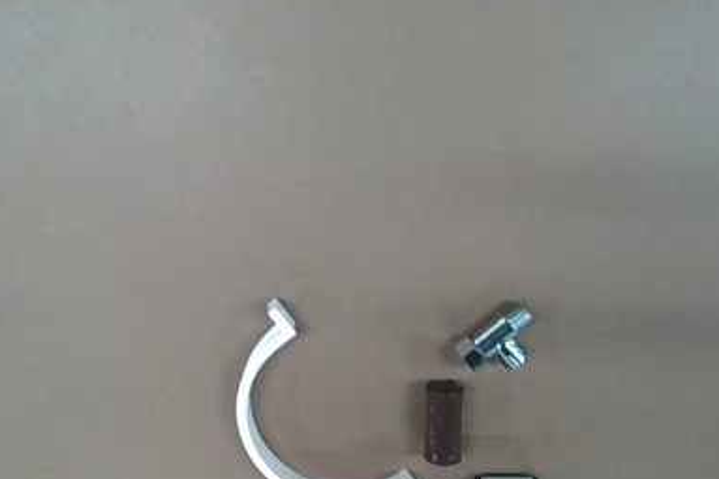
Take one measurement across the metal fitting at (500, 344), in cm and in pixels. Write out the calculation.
Actual size ≈ 5.7 cm
Edge pixels: (471, 369), (532, 319)
Apparent size = √((532 − 471)² + (369 − 319)²) = 79 px
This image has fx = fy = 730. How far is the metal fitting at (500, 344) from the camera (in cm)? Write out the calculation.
Depth = focal length × actual size / apparent size = 730 × 5.7 / 79 = 52.7 cm
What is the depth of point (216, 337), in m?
0.565
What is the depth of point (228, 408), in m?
0.582
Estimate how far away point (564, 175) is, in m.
0.515
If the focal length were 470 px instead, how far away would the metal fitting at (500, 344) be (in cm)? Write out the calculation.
Depth = focal length × actual size / apparent size = 470 × 5.7 / 79 = 33.9 cm
